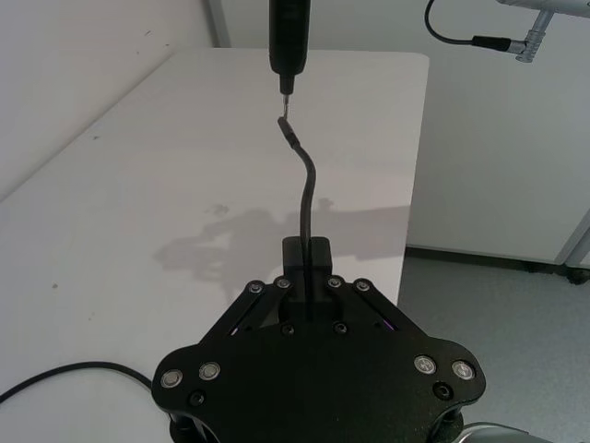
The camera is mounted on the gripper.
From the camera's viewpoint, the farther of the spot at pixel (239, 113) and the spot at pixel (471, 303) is the spot at pixel (471, 303).
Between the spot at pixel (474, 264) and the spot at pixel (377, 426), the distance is 51 inches.
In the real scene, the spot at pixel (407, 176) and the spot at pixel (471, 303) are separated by 32 inches, point to point.
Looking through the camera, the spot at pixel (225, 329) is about 5 inches away.
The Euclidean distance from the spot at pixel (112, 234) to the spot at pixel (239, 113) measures 13 inches.
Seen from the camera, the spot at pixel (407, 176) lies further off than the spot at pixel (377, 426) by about 15 inches.
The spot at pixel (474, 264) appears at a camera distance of 48 inches.
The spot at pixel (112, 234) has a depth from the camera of 16 inches.
